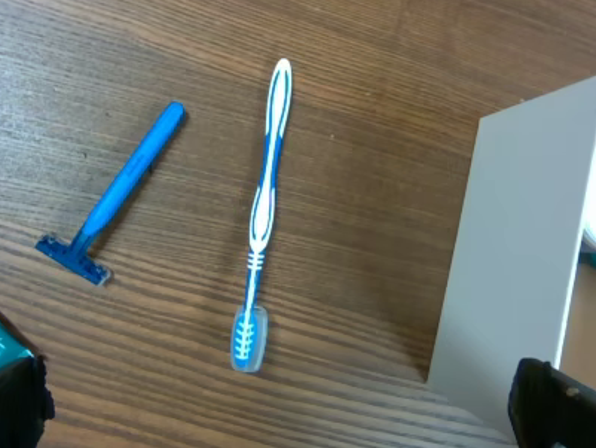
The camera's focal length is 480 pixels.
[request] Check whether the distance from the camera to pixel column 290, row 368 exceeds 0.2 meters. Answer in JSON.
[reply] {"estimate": true}
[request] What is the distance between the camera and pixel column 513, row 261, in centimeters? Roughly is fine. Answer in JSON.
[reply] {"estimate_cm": 26}
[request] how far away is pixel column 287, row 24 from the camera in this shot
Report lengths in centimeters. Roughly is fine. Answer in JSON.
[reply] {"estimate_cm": 30}
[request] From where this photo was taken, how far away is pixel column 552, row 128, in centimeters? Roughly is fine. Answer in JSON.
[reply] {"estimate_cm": 26}
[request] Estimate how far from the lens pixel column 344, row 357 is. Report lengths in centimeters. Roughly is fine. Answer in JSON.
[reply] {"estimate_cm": 31}
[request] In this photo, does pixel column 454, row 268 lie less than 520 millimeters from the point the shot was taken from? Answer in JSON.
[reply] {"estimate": true}
